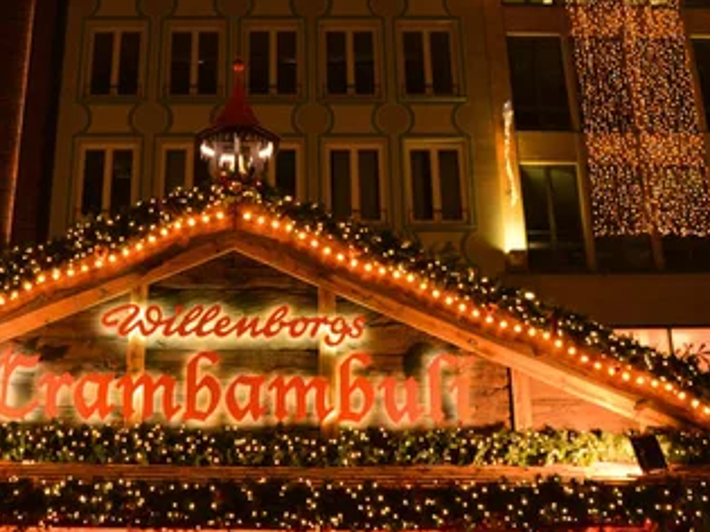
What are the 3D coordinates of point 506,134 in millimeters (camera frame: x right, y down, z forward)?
(3754, -3312, 25526)

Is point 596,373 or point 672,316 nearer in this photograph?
point 596,373

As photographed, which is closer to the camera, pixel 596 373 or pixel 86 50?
pixel 596 373

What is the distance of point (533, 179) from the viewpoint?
84.7 ft

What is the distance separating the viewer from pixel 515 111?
26.3 m

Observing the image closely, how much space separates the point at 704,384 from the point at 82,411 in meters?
6.99

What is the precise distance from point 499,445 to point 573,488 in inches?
41.0

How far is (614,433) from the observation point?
11760 mm

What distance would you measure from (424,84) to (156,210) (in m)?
15.4

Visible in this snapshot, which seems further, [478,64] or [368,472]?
[478,64]

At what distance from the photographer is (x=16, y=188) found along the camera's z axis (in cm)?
2323

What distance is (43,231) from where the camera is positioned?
24.5 metres

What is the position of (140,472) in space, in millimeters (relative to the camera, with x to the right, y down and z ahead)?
(-2294, 2207, 10742)

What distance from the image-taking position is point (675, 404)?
1163 centimetres

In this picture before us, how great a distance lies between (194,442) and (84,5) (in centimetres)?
1831

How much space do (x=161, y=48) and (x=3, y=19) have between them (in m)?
4.05

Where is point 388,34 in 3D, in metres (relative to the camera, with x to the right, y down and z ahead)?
(0.88, -6.07, 26.36)

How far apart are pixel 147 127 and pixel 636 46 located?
12872 millimetres

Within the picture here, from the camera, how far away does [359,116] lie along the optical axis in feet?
84.1

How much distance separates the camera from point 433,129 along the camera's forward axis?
25604 millimetres

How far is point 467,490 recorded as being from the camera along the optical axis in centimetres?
1064
